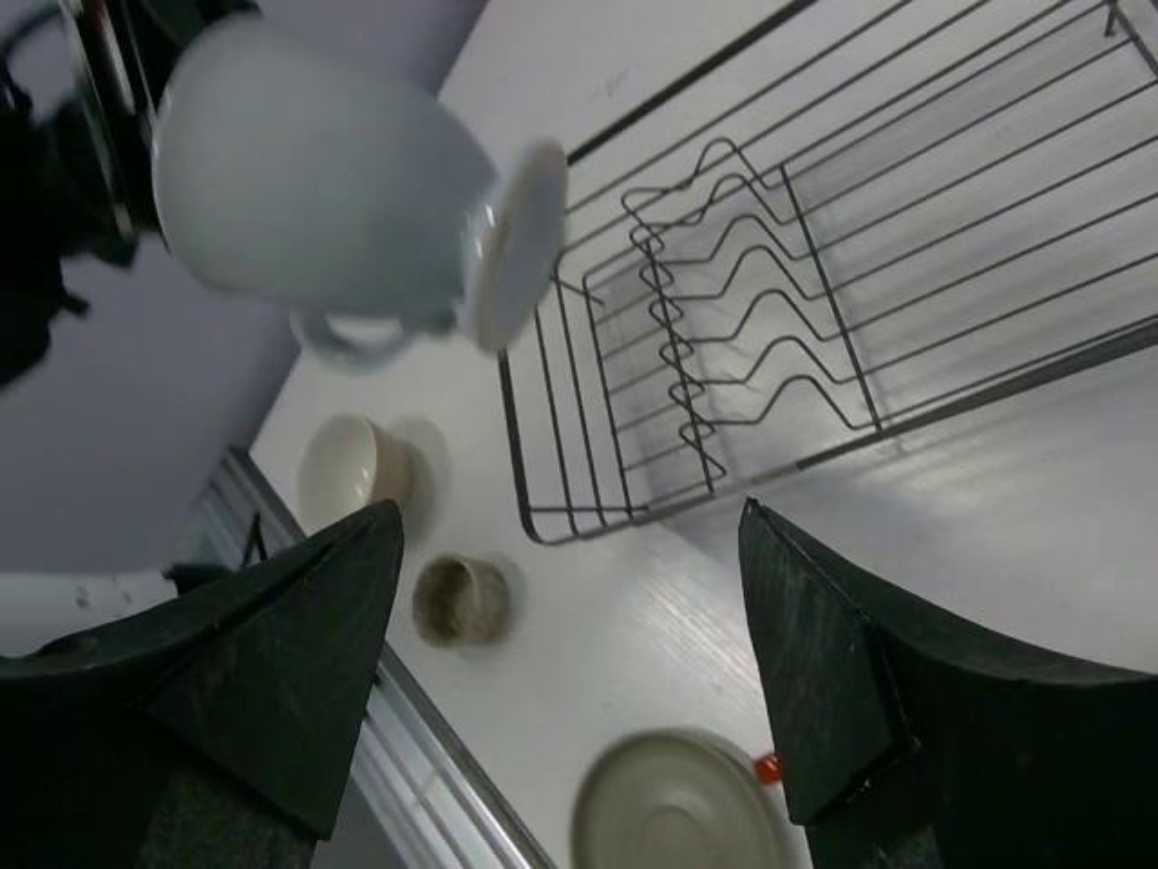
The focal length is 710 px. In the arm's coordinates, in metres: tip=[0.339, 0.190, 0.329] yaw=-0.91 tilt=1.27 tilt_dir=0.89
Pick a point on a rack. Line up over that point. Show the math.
Rack: pixel (842, 261)
Spot straight below the gripper: (916, 611)
Offset right in the image: about -0.016 m
Offset up in the image: about 0.223 m
Image right, in the arm's axes = (cos(yaw), sin(yaw)) = (cos(-0.91), sin(-0.91)) = (0.614, -0.790)
Image up, in the arm's axes = (-sin(yaw), cos(yaw)) = (0.790, 0.614)
Move = offset right * image right + offset up * image up = -0.016 * (0.614, -0.790) + 0.223 * (0.790, 0.614) = (0.166, 0.150) m
Goal = tip + move = (0.339, 0.190) + (0.166, 0.150) = (0.505, 0.340) m
Length of the move = sqrt(0.166^2 + 0.150^2) = 0.224 m
Lined up already (within 0.02 m)? 0.224 >= 0.02, so no
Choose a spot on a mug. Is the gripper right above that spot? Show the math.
Mug: pixel (319, 189)
Spot straight below the gripper: (916, 611)
Offset right in the image: about -0.065 m
Offset up in the image: about 0.092 m
Image right, in the arm's axes = (cos(yaw), sin(yaw)) = (cos(-0.91), sin(-0.91)) = (0.614, -0.790)
Image up, in the arm's axes = (-sin(yaw), cos(yaw)) = (0.790, 0.614)
Move = offset right * image right + offset up * image up = -0.065 * (0.614, -0.790) + 0.092 * (0.790, 0.614) = (0.033, 0.108) m
Goal = tip + move = (0.339, 0.190) + (0.033, 0.108) = (0.372, 0.298) m
Length of the move = sqrt(0.033^2 + 0.108^2) = 0.113 m
Lined up (within 0.02 m)? 0.113 >= 0.02, so no
